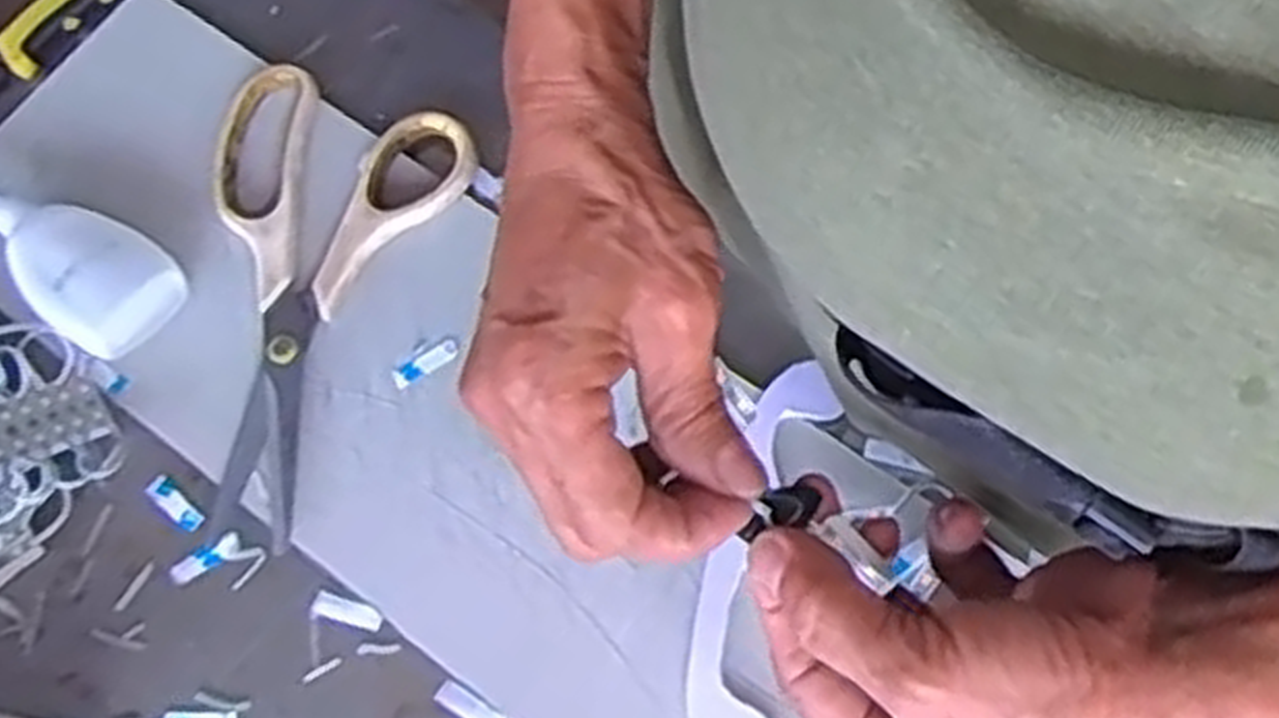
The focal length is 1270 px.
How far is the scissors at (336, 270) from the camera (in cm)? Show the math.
Opposite edges: (422, 110), (274, 553)
True span across the view ≈ 17.9 cm
Span in pixels = sqrt((422 - 274)^2 + (553 - 110)^2) = 467 px
Depth = focal length * true span / span in pixels = 1270 * 17.9 / 467 = 48.7 cm
